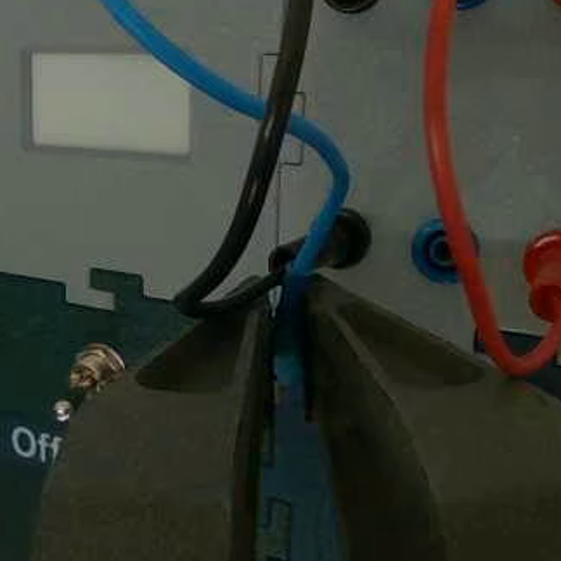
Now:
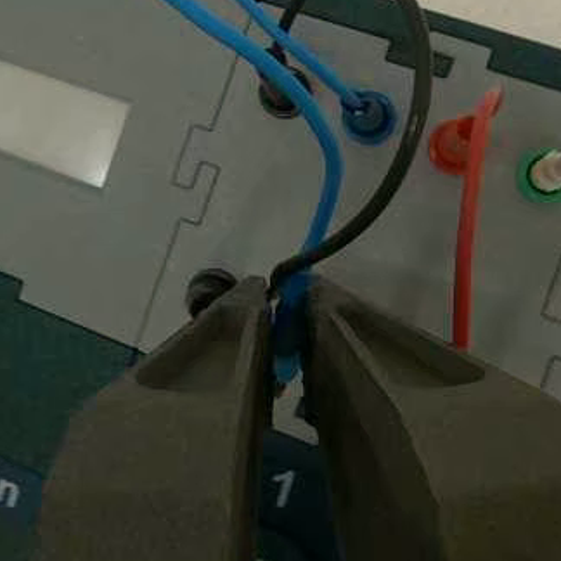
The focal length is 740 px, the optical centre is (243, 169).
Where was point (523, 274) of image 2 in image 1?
out of view
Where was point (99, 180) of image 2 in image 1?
[184, 148]
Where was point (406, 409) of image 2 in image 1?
on the gripper
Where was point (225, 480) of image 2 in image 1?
on the gripper
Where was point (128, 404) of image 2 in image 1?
on the gripper
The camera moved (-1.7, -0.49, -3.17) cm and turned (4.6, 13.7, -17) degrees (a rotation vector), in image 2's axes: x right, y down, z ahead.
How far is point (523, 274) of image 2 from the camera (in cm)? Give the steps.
Same point in image 1: out of view, so can't triangulate
Depth by eye ≈ 18.4 cm
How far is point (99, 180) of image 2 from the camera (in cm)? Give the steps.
Same point in image 1: (184, 148)
Lens distortion: small
Corrected for the turn = (184, 148) rotated by (-4.6, -13.7, 17) degrees = (2, 163)
Parallax in x = 2 - 99 = -97 px
Pixels from centre = 2 - 243 = -241 px
Depth = (focal length · move right - pixels from centre · move ahead) / parallax = (740 · (-1.7) - (-241) · (-3.17)) / (-97) = (-1258 - 763.97) / (-97) = -2021.97 / (-97) = 20.8 cm
